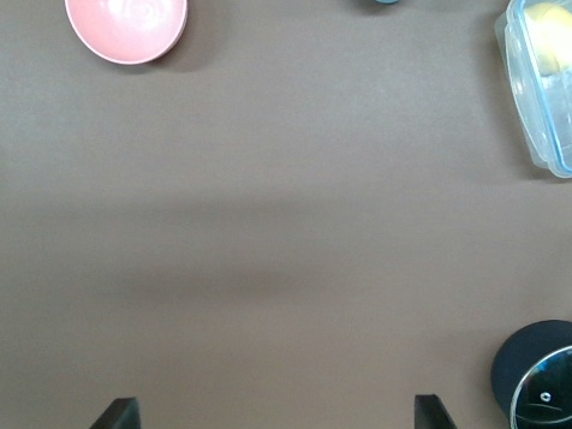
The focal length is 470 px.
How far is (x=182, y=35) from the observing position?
57.5cm

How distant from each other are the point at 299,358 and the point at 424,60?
417 millimetres

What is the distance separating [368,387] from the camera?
0.632 meters

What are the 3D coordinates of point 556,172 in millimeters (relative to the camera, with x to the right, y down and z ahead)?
(302, -47, 503)

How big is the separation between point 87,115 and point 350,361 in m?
0.470

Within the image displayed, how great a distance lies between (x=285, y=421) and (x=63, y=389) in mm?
324

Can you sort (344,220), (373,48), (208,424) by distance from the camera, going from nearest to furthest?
(373,48), (344,220), (208,424)

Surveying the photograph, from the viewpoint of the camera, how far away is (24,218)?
2.085 feet

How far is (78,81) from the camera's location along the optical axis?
597 mm

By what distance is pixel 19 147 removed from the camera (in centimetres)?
61.9

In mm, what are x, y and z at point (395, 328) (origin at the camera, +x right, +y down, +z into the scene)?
(148, 154, 613)

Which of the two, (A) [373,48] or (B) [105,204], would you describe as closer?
(A) [373,48]

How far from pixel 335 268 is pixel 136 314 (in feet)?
0.922

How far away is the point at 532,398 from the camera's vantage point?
0.524m

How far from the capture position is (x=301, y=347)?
630mm

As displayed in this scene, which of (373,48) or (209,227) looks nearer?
(373,48)

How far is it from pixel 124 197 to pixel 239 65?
0.740 ft

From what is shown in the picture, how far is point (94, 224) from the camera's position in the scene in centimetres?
62.7

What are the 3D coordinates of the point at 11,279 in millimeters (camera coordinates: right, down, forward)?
(-378, 90, 653)

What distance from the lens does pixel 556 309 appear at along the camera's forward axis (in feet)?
1.930

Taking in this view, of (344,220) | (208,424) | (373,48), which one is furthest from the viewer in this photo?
(208,424)

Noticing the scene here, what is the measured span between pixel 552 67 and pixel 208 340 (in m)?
0.544

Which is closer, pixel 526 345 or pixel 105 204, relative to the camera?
pixel 526 345
